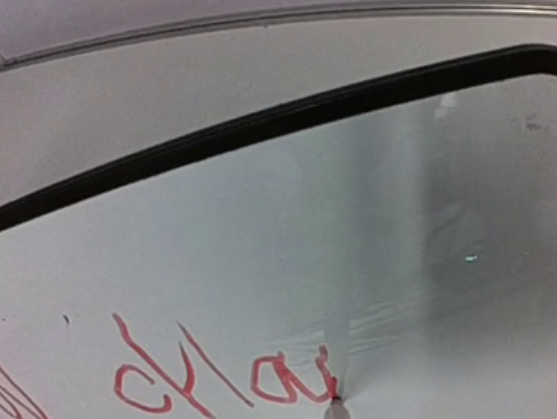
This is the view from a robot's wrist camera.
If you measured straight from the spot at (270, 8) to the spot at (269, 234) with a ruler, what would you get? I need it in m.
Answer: roughly 0.477 m
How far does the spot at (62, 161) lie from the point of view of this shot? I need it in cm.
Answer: It's about 50.1 cm away.
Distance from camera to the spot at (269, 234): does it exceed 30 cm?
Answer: no
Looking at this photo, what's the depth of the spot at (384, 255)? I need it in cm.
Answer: Maybe 12.5 cm.
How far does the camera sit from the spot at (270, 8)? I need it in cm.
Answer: About 54.4 cm.
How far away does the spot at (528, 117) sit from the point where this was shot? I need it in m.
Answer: About 0.100 m.
